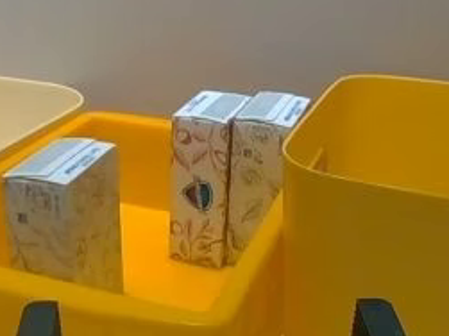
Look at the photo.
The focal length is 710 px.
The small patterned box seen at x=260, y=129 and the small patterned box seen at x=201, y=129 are 35 mm apart.
